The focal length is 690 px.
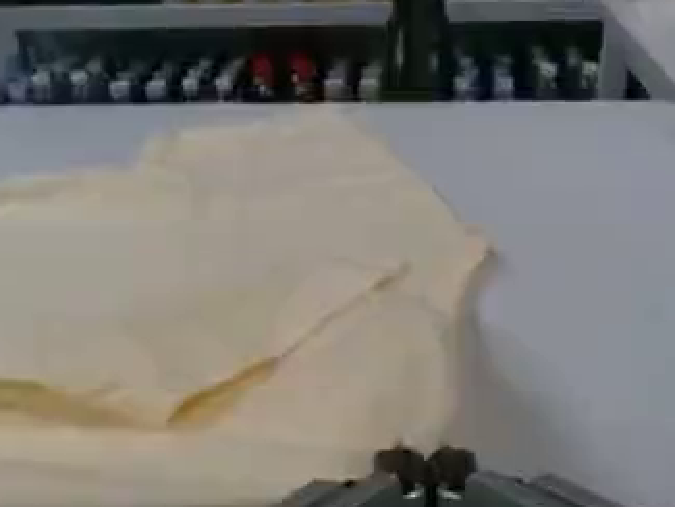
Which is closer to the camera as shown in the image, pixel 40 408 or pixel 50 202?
pixel 40 408

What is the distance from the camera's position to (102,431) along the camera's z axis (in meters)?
0.29

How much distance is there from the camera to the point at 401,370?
0.968 ft

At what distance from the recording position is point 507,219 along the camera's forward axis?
427mm

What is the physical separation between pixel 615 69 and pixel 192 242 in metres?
0.89

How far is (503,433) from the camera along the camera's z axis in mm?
273

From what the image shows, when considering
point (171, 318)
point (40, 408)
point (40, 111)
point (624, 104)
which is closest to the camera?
point (40, 408)

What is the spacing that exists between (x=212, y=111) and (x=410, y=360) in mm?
398

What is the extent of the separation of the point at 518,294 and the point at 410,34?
0.98 meters

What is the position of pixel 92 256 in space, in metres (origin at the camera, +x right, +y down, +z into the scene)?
(-0.143, 0.003, 0.421)

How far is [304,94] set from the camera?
4.590 feet

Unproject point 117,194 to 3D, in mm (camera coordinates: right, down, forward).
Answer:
(-146, -38, 482)

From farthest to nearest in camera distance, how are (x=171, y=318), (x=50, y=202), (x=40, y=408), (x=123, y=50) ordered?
(x=123, y=50), (x=50, y=202), (x=171, y=318), (x=40, y=408)

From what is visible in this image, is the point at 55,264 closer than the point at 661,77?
Yes

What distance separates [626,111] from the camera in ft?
1.90

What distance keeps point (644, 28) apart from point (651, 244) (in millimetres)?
537

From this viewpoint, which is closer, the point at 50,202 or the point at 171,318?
the point at 171,318

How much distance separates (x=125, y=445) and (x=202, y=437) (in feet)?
0.10

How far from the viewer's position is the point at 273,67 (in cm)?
142.4

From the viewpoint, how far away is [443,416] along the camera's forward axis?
27.9 cm

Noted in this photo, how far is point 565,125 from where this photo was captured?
1.828 ft

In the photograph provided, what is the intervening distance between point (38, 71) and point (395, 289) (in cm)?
140.8

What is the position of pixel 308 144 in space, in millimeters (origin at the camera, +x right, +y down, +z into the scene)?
(-20, -81, 531)
